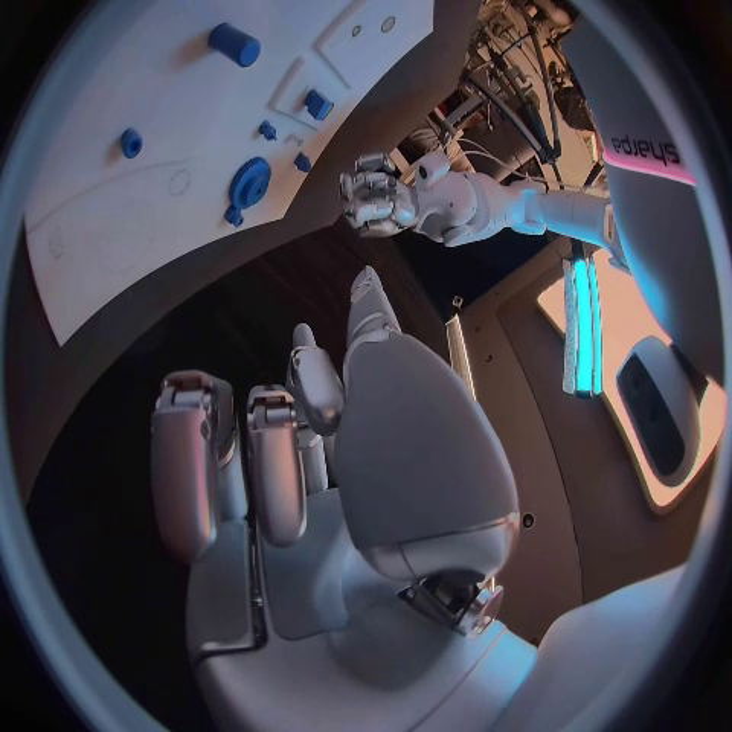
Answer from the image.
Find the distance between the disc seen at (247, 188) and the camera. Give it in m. 0.19
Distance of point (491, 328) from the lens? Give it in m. 2.06
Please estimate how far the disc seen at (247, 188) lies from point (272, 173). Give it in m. 0.06
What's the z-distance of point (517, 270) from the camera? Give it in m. 2.18
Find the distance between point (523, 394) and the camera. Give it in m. 1.38
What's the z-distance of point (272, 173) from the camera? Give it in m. 0.23
